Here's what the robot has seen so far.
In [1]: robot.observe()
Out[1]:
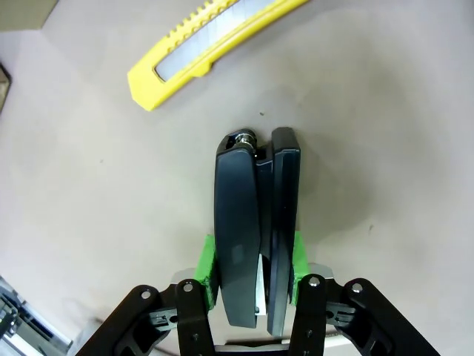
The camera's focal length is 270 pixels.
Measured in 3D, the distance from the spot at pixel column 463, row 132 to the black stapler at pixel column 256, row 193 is 12.3 cm.
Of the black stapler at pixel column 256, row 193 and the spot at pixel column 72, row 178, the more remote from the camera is the spot at pixel column 72, row 178.
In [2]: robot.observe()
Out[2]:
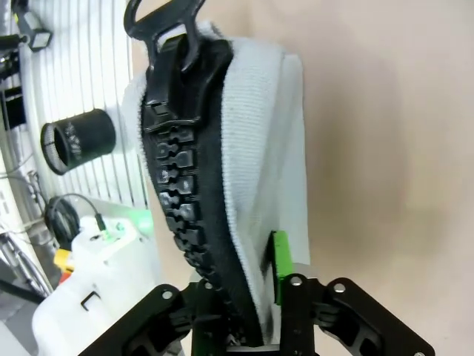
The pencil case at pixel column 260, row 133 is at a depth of 8.1 cm.
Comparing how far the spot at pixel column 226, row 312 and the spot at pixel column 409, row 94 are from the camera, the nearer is the spot at pixel column 226, row 312.
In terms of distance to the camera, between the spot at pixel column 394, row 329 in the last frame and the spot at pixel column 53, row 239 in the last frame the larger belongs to the spot at pixel column 53, row 239 in the last frame.
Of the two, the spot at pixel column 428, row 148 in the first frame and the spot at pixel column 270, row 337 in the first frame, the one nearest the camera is the spot at pixel column 428, row 148 in the first frame.
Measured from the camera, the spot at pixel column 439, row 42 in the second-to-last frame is 9.3 cm away.
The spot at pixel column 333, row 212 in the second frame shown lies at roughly 16.7 cm from the camera.
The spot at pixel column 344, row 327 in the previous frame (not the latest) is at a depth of 9.2 cm.
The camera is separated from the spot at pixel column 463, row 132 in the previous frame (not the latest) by 11.0 cm.
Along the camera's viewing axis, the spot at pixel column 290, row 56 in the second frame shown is 13.5 cm out.
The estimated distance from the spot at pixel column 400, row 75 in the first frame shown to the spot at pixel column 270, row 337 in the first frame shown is 21.1 cm.
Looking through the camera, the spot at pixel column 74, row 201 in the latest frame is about 50.9 cm away.
